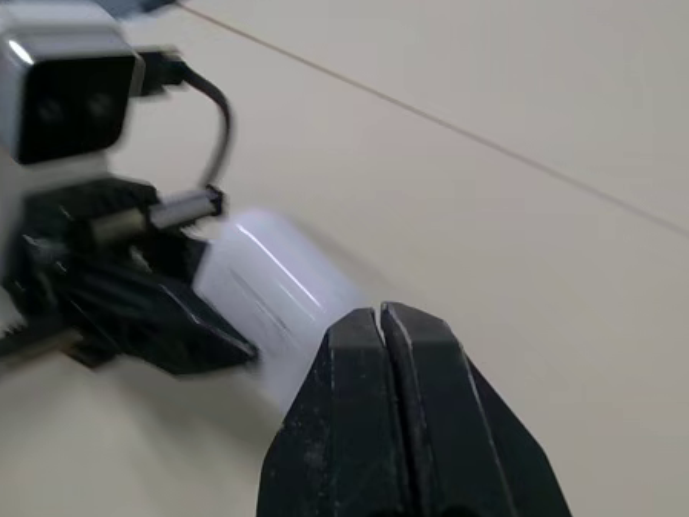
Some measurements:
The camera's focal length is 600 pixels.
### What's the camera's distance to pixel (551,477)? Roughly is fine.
6cm.

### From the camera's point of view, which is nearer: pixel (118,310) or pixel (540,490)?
Pixel (540,490).

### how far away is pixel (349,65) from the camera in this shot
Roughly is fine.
46cm.

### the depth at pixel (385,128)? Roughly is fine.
38cm.

